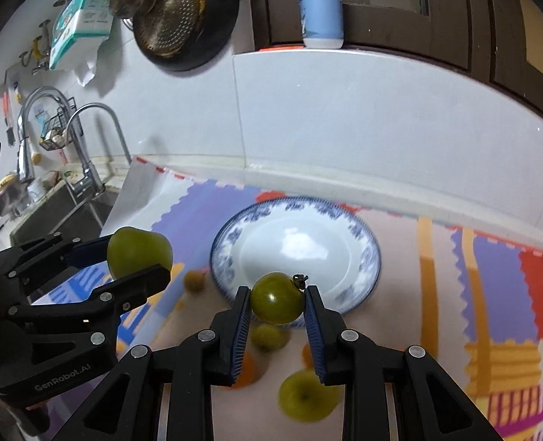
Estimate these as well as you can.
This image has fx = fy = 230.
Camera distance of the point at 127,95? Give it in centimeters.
39.8
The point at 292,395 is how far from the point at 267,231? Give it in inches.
9.0
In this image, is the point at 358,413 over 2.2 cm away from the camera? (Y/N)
Y
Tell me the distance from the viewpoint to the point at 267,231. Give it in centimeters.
32.9
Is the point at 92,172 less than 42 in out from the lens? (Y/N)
Y
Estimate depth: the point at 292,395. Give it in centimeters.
13.2
